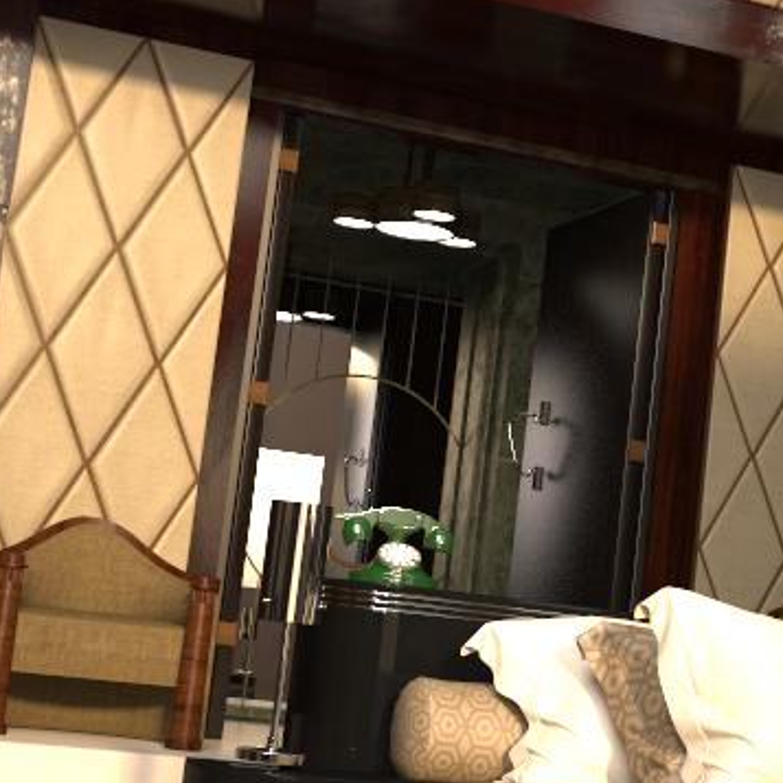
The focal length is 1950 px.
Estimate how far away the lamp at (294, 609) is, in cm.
291.9
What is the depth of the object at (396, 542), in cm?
324.9
